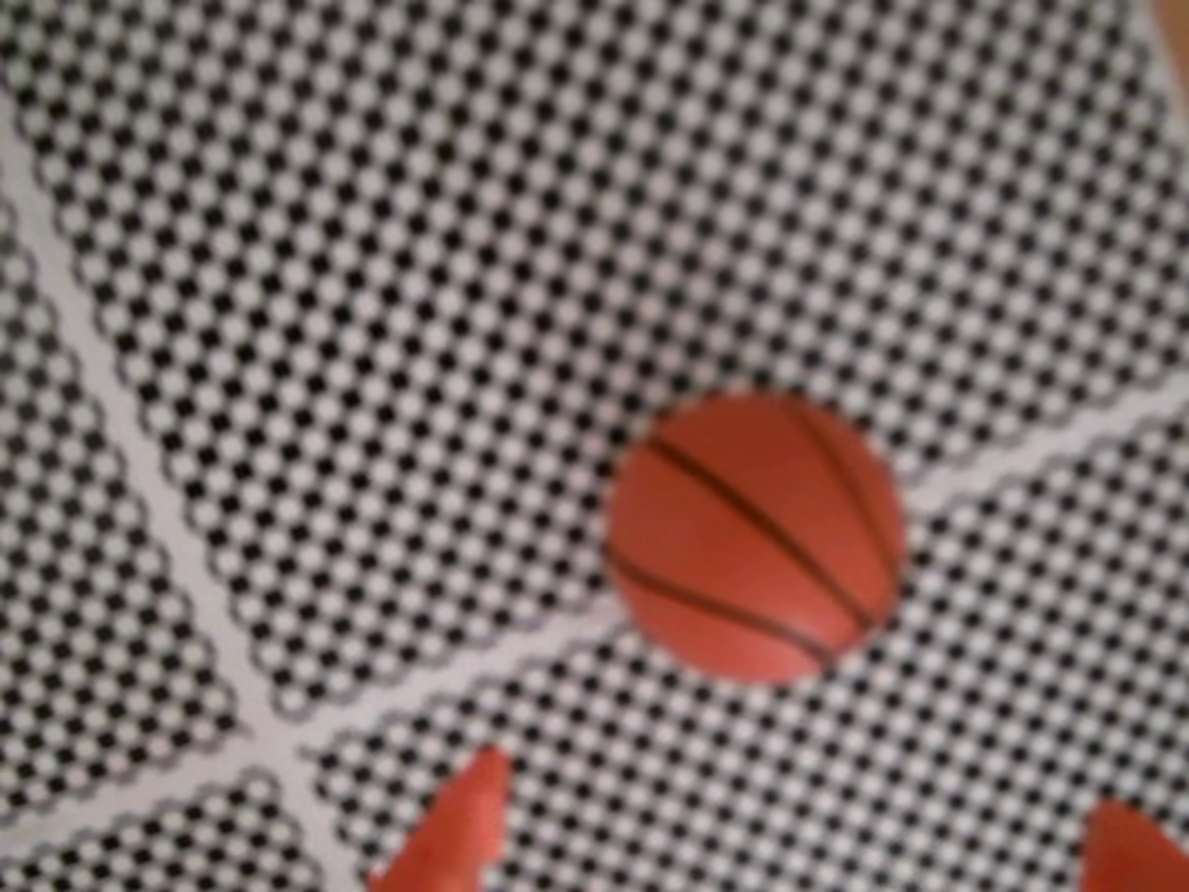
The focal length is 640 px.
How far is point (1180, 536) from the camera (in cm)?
17.8
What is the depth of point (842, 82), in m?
0.165
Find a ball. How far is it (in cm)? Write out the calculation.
Pixel: (757, 543)
Edge pixels: (608, 537), (905, 537)
Size in the image = 905 − 608 = 297 px
True size ≈ 5.7 cm
Distance = focal length × true size / size in the image = 640 × 5.7 / 297 = 12.3 cm
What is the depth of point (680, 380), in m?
0.173
